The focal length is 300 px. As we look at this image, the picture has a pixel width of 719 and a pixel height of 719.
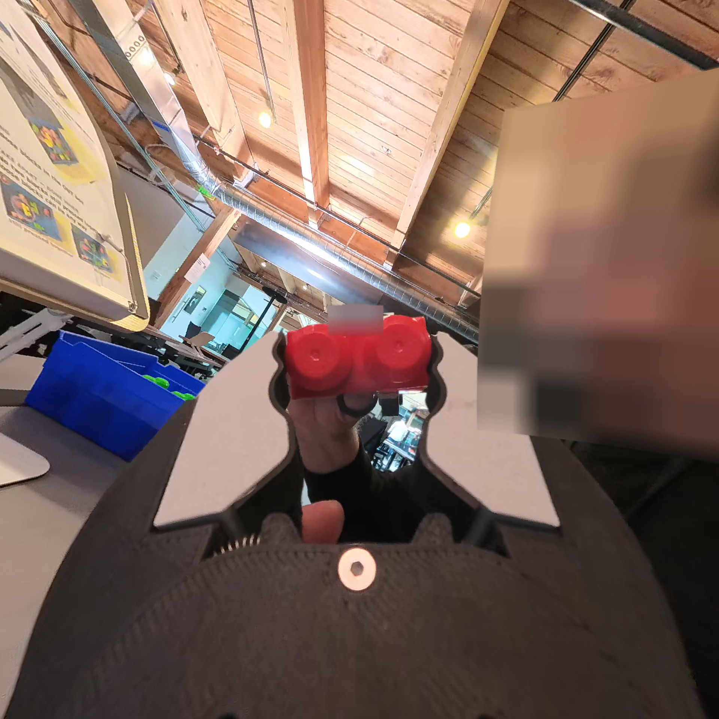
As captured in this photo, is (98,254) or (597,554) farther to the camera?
(98,254)

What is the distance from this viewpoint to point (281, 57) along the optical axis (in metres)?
2.763

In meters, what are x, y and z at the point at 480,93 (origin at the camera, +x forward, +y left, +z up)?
(2.256, -0.906, 1.993)

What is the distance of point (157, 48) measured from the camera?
11.166 feet

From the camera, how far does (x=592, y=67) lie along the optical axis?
1.845m

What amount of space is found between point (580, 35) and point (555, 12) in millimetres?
199

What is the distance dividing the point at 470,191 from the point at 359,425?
2.559 m

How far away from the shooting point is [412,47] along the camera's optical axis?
219.6cm

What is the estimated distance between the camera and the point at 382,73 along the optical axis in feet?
8.072

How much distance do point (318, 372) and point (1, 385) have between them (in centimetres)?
54.7

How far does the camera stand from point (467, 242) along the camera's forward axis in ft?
12.003

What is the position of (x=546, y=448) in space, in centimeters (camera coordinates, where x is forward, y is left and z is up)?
(7.4, -4.6, -2.2)

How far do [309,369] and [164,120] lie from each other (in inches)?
170.51

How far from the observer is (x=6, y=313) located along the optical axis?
1.800 m

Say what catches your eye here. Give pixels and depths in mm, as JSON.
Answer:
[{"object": "red two-stud block", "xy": [358, 360], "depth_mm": 123}]

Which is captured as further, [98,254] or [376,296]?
[376,296]

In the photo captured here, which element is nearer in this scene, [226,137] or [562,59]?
[562,59]

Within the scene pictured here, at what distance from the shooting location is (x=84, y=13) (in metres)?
2.341
